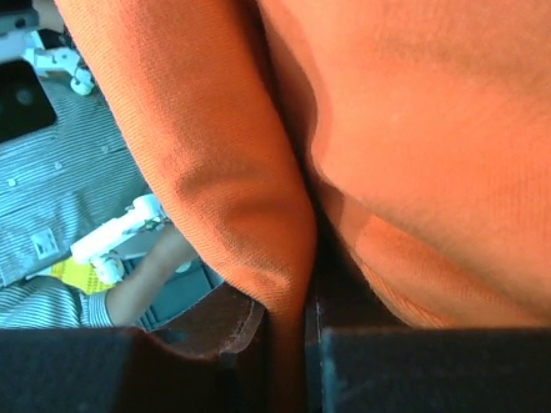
Q: What's the camera-distance offset of the spot at <370, 262> beyond the spot at <430, 111>? Answer in a sentence.
A: Depth difference is 25mm.
Q: What's the camera-distance offset of the spot at <339, 241> beyond the spot at <189, 34>? Answer in a sentence.
A: Depth difference is 21mm.
Q: Determine the distance from the spot at <440, 140> to the spot at <339, 241>. Tell me briefly.
A: Straight line: 45mm.
Q: Next, the distance between the spot at <189, 34> and the spot at <430, 111>. Tell me briefly.
A: ~46mm
Q: Could you check if the spot at <440, 140> is closer to the camera than 100mm? (Y/N)
A: Y.
Q: The spot at <377, 194> is how far from the camera? Tell me briefly.
A: Looks like 81mm.
Q: How far is the spot at <354, 122> from where the picture was taken? Tell me briefly.
A: Maybe 84mm.
Q: How distant is the spot at <377, 194> from the spot at <370, 262>? Answer in a sentence.
A: I get 19mm.
